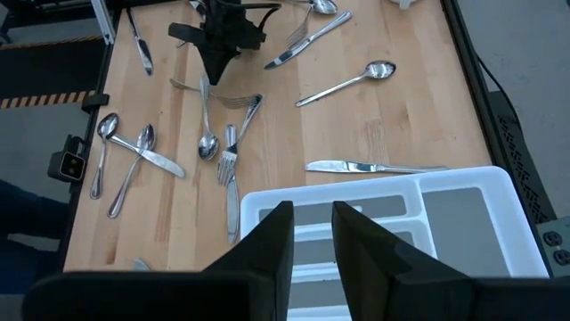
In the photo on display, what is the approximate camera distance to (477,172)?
414 millimetres

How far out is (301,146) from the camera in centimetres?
50.9

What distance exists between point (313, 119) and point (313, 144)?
50 mm

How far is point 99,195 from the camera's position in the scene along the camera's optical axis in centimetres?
52.3

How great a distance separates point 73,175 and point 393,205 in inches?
21.99

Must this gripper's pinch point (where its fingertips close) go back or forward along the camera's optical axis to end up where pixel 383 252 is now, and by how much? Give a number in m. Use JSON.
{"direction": "back", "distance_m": 0.041}

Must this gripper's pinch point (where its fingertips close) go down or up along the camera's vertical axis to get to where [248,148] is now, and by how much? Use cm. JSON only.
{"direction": "up", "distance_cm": 4.4}

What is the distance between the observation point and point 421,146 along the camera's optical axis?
0.481m

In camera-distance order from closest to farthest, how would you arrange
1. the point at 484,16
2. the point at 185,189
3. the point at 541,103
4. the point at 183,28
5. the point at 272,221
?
1. the point at 272,221
2. the point at 183,28
3. the point at 185,189
4. the point at 541,103
5. the point at 484,16

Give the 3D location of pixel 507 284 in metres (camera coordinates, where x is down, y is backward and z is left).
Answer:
(0.015, -0.035, -0.027)

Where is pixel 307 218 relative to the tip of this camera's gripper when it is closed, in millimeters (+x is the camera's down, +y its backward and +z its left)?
(69, -350, -27)

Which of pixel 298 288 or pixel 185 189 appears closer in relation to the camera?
pixel 298 288

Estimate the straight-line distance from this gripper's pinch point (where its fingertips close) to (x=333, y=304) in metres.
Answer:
0.357

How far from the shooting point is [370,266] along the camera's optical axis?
2.75 inches

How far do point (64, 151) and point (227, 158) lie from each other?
0.301 meters

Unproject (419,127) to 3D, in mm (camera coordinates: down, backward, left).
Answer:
(-60, -494, -231)

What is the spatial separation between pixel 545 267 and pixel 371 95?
34.7 cm

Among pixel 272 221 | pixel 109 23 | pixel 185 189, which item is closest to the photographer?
pixel 272 221

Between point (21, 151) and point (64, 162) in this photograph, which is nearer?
point (64, 162)

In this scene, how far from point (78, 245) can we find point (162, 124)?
0.256 metres

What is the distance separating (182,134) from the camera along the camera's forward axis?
1.797ft

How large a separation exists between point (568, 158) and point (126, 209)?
1.758 metres

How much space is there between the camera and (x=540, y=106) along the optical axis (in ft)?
4.608

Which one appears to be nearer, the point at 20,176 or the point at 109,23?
the point at 109,23

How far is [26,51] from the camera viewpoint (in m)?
2.032

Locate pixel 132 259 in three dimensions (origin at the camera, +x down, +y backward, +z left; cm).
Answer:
(16.0, -47.3, 25.0)

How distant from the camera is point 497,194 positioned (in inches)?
16.27
